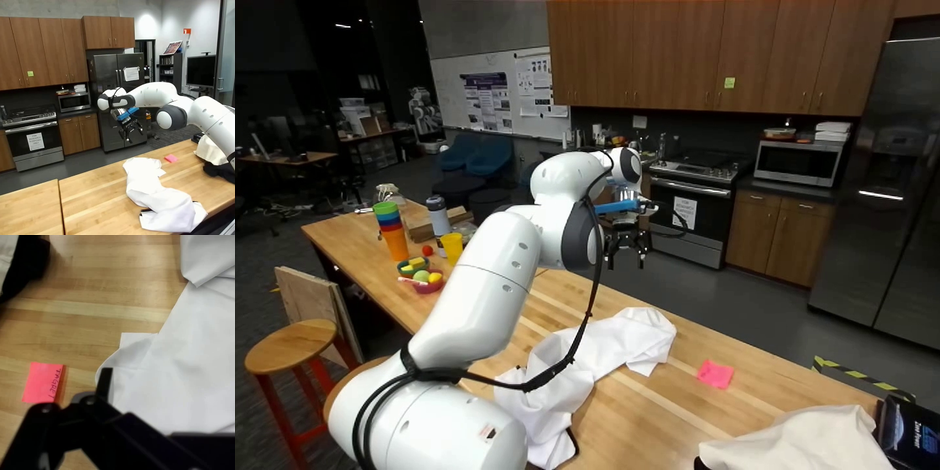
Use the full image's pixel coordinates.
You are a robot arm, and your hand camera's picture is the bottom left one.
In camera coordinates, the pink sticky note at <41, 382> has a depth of forty-eight centimetres.
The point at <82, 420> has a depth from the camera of eleven centimetres.
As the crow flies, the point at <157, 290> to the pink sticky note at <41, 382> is twenty-eight centimetres.
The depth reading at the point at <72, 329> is forty-eight centimetres.
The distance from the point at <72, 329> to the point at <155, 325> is seventeen centimetres.
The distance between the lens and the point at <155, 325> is forty-two centimetres.
